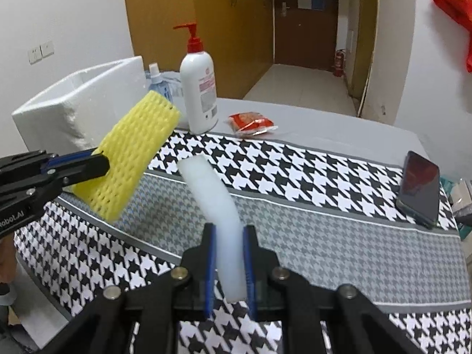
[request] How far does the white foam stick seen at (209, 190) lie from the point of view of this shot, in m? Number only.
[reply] 0.134
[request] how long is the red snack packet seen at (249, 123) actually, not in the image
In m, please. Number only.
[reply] 0.072
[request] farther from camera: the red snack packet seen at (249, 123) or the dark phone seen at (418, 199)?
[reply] red snack packet
